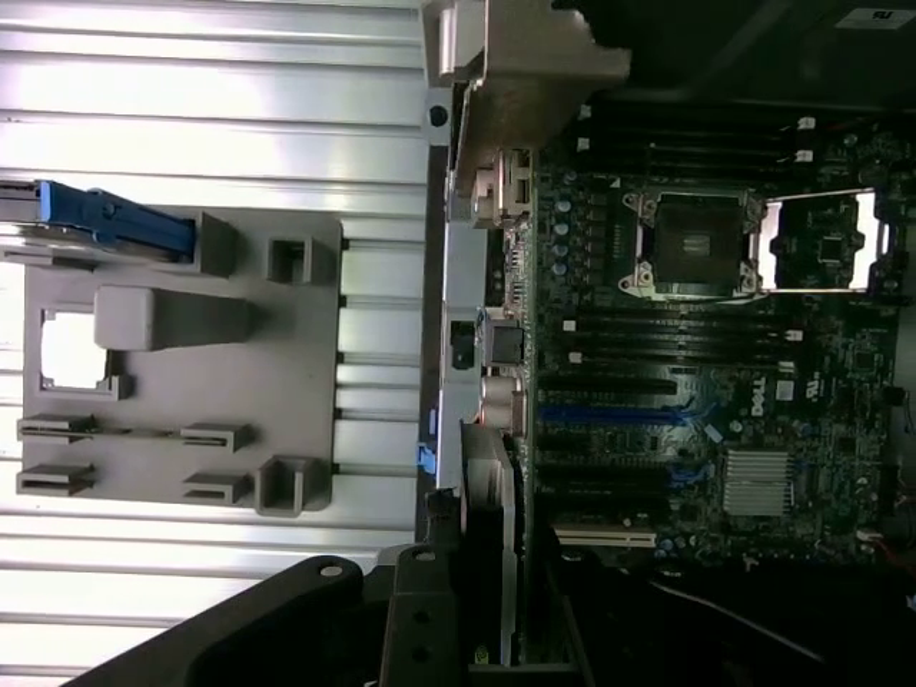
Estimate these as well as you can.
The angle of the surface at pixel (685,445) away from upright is 89 deg.
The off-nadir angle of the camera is 3 deg.
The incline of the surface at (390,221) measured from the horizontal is 0 deg.
